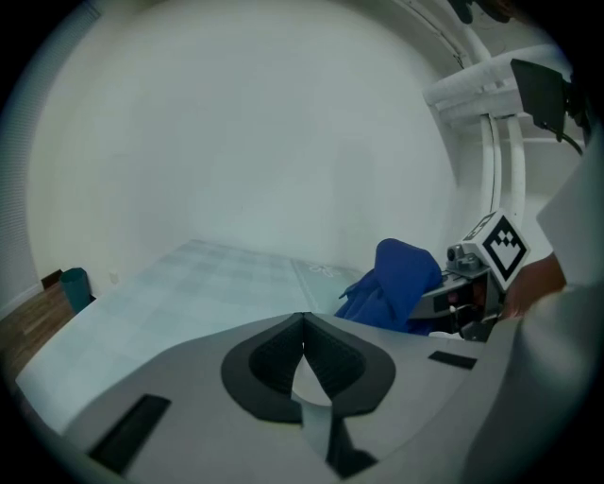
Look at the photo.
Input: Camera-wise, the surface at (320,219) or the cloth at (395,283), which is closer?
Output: the cloth at (395,283)
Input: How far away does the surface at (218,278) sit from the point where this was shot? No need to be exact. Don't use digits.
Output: thirty-two centimetres
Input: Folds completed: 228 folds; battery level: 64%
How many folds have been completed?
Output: 228 folds
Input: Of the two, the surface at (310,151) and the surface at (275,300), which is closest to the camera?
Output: the surface at (275,300)
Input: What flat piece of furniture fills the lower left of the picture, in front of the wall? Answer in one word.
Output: Table
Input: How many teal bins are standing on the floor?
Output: One bin
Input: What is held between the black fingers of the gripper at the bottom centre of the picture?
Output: The gripper's black fingers are not holding anything.
